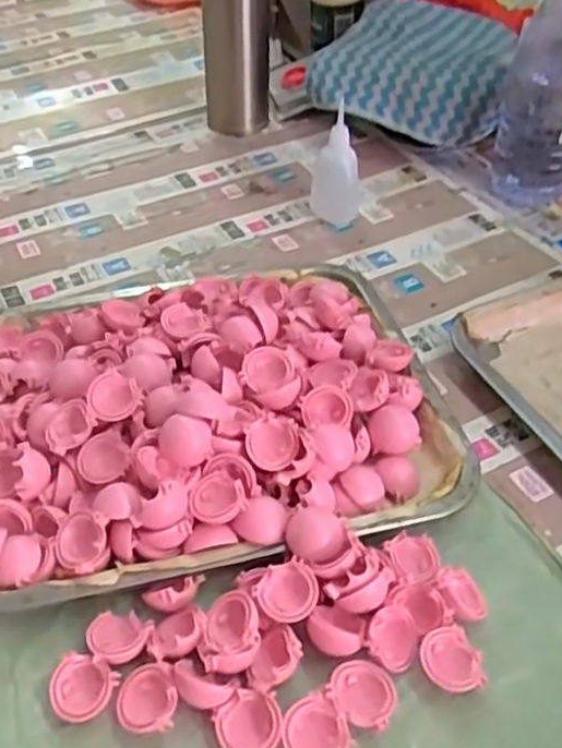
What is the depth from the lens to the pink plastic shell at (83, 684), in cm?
35.3
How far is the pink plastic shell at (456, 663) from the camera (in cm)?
36.1
